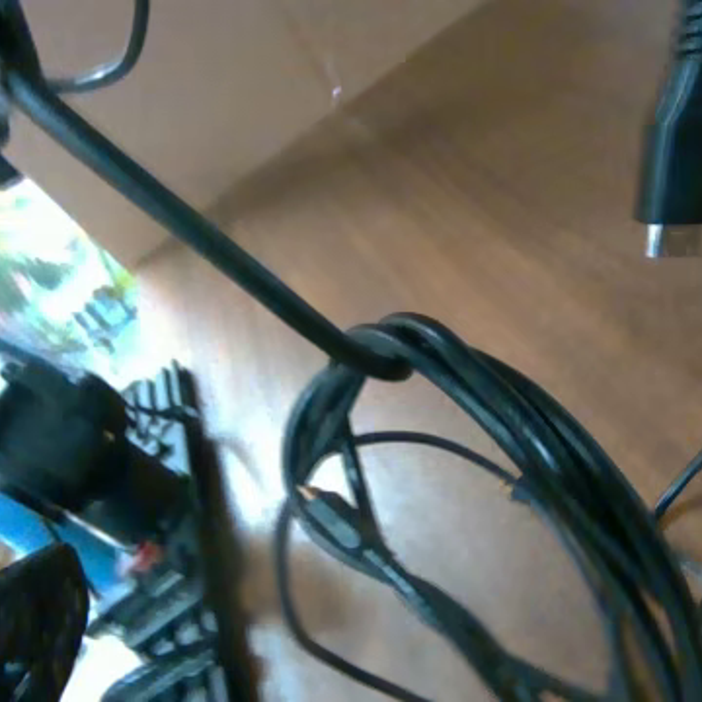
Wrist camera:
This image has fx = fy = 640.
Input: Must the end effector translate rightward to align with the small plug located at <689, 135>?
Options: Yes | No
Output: Yes
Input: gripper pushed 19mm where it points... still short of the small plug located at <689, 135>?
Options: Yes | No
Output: Yes
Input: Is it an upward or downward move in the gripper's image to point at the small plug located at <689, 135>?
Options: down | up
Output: up
